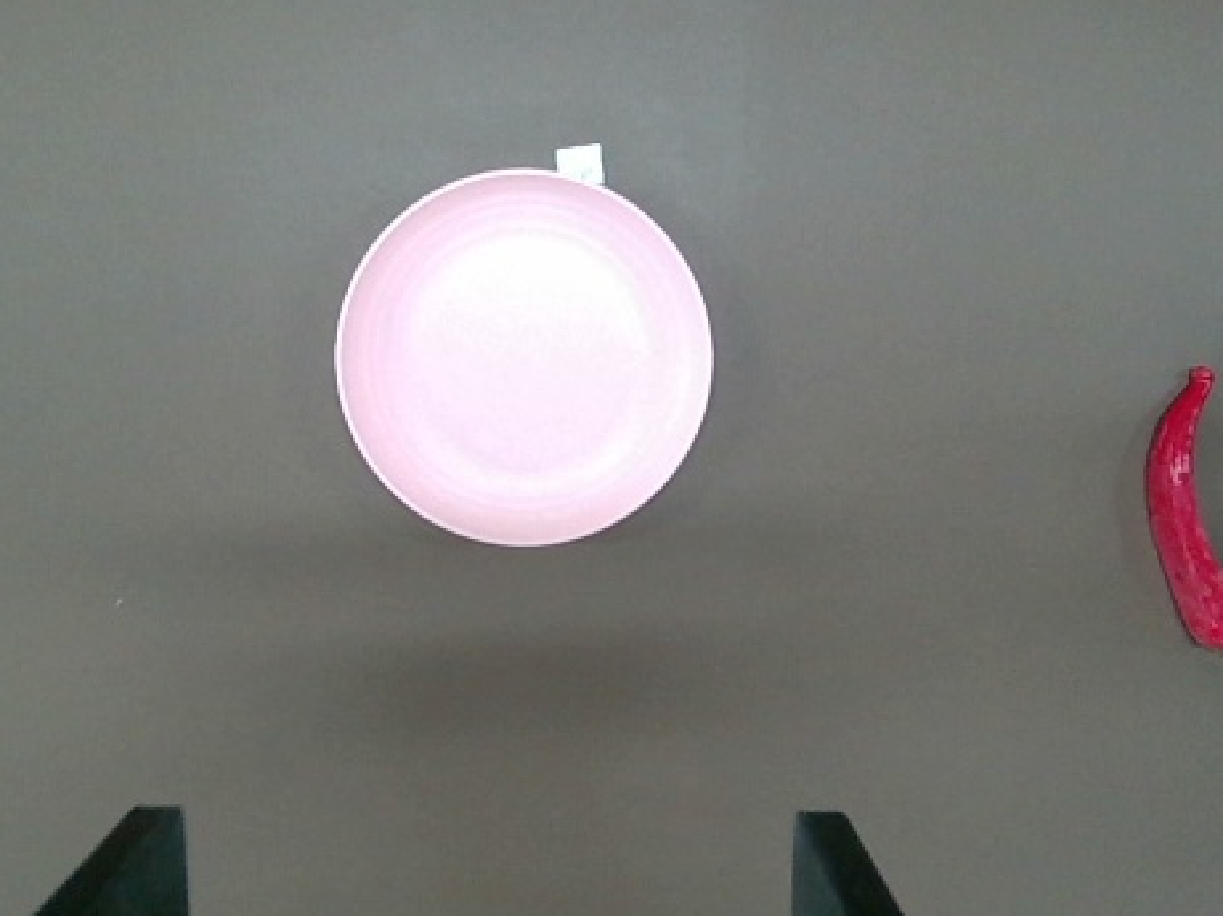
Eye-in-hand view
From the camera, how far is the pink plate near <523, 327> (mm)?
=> 560 millimeters
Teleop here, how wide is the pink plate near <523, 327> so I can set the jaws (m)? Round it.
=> 0.20 meters
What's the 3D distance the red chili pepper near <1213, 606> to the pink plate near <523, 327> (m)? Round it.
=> 0.42 meters
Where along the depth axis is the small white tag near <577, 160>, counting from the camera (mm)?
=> 554 millimeters
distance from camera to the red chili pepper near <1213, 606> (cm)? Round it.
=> 58 centimeters
